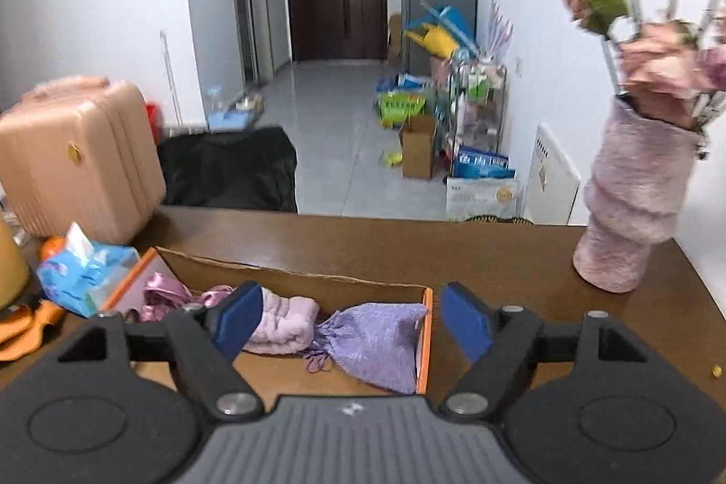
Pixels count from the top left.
Listing them left to right as the camera sees them, which should I name first, the lilac pouch or the blue tissue pack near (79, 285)?

the blue tissue pack

Suppose you trimmed away the right half of the picture. Would most of the blue tissue pack remain?

yes

